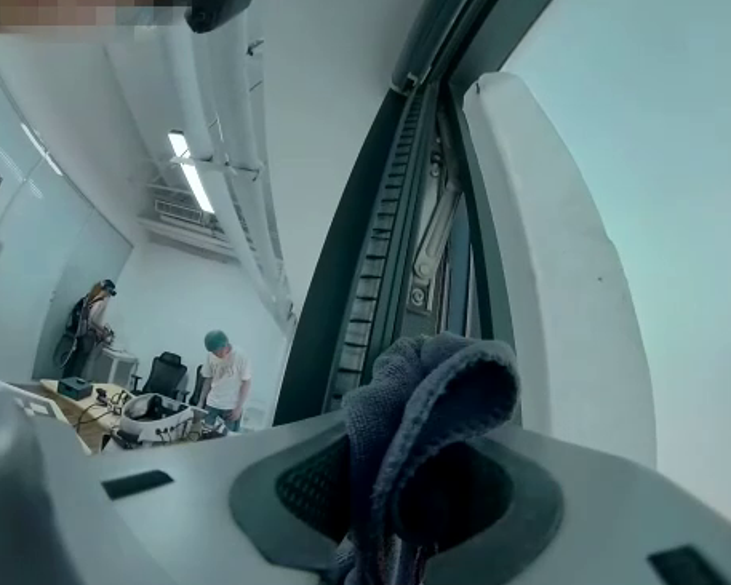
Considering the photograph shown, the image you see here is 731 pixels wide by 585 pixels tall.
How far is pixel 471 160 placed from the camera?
0.199 m

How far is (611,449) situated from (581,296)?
10.2 centimetres

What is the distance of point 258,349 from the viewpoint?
3295 mm

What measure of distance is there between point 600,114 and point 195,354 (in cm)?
406.9

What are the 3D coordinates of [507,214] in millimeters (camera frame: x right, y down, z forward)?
(124, -70, 186)

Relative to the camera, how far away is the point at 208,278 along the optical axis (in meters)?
3.469

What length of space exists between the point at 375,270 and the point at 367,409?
3.71 inches

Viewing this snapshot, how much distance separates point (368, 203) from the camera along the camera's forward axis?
199mm

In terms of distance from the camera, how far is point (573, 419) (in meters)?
0.112

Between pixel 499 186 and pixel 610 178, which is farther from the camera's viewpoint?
pixel 499 186

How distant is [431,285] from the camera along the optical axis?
178 millimetres

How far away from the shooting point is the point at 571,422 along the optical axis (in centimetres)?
11.3

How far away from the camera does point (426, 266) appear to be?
0.577ft

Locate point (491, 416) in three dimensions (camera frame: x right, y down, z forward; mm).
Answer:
(37, 38, 62)

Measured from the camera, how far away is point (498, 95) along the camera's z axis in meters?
0.216

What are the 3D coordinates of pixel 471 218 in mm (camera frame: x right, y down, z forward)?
(86, -63, 184)

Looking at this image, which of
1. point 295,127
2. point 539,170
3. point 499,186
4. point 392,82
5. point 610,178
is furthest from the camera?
point 295,127

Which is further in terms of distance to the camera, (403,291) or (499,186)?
(499,186)

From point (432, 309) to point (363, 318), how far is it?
60 mm

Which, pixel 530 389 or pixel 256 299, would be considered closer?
pixel 530 389

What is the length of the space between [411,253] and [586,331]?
13.1cm

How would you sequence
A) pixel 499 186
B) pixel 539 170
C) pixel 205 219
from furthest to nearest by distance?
pixel 205 219
pixel 499 186
pixel 539 170

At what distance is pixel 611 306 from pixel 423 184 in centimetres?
16.9
